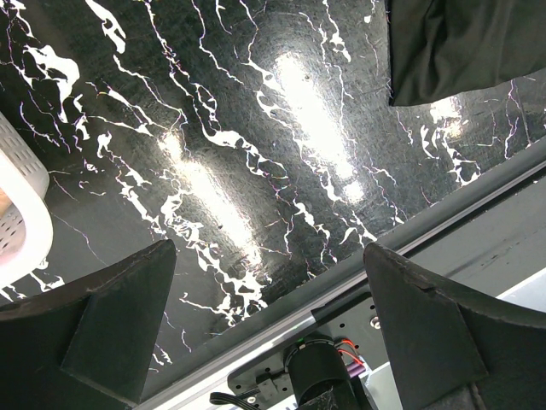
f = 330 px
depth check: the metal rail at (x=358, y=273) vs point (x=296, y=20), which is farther The metal rail at (x=358, y=273)
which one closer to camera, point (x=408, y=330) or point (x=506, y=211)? Point (x=408, y=330)
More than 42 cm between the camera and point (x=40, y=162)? No
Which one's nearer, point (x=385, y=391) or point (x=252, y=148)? Point (x=252, y=148)
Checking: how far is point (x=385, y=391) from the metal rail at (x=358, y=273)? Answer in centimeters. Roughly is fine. 18 cm
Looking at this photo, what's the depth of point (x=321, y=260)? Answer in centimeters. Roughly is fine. 36 cm
